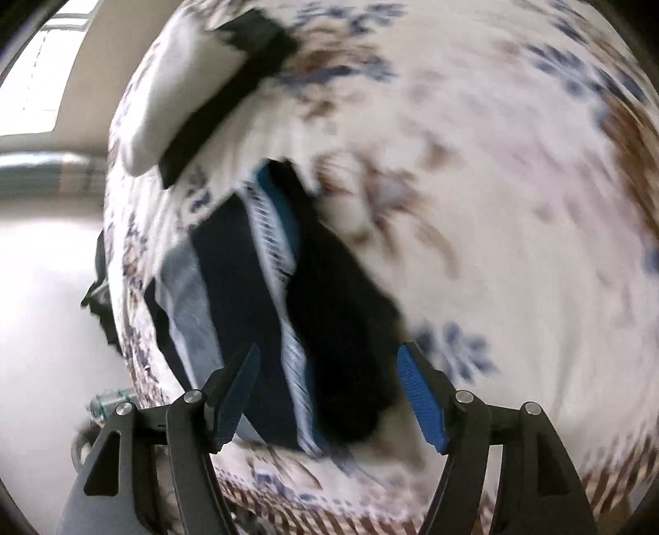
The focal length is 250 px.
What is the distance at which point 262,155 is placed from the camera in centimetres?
28.0

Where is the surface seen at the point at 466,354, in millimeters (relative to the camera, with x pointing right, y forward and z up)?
(108, 174, -66)

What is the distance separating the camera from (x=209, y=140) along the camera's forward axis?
0.329 m

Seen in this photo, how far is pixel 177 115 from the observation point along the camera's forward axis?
267mm

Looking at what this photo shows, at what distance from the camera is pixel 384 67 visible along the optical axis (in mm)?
206

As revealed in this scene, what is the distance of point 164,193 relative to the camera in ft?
1.278

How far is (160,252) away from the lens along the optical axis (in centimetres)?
40.1

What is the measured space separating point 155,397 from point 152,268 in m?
0.367

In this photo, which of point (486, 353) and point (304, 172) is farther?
point (304, 172)

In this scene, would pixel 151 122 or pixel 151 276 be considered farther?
pixel 151 276

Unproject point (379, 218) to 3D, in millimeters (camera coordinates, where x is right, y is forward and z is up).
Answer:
(42, 218, 48)

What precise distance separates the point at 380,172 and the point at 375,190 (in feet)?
0.059

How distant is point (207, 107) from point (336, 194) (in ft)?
0.857

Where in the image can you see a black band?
[222, 103]

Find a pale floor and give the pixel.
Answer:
(50, 288)

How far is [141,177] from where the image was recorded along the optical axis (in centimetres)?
45.0

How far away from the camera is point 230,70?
0.780 feet

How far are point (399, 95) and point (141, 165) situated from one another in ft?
1.355
